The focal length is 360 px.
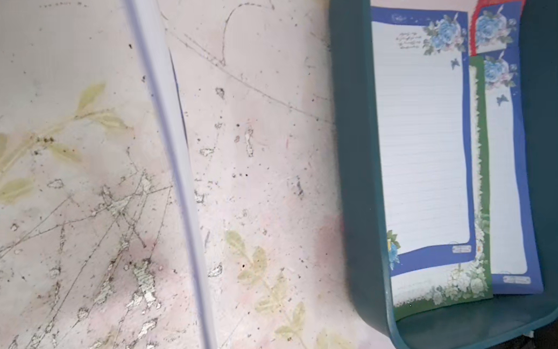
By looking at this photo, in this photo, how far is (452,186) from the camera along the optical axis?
0.426 meters

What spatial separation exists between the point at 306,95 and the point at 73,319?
0.272 m

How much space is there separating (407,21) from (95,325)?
0.395m

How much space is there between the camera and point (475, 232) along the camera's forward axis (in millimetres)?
438

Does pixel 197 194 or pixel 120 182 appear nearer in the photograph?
pixel 120 182

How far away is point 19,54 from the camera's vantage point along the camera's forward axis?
0.244 m

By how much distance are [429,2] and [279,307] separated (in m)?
0.323

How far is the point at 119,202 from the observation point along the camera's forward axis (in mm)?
270

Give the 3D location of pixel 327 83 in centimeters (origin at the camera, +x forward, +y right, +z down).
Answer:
(37.2, 4.3, -8.1)

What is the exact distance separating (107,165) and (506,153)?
1.381 ft

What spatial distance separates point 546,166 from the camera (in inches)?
17.22

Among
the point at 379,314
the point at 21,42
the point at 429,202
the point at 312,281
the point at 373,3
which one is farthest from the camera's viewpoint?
the point at 429,202

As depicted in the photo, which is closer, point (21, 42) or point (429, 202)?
point (21, 42)

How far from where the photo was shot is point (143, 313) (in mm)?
273

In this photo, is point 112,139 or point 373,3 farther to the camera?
point 373,3

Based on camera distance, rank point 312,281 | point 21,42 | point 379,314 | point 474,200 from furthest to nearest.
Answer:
point 474,200
point 312,281
point 379,314
point 21,42

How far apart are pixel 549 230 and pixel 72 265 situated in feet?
1.565

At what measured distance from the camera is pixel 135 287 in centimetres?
27.1

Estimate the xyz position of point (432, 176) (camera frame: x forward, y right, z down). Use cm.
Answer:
(41.3, 15.6, 0.5)

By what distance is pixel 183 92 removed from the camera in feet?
0.991

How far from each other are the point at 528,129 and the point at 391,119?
6.63 inches

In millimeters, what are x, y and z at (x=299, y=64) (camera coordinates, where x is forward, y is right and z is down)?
(359, 15, -95)

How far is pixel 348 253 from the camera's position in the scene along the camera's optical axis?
0.359 m
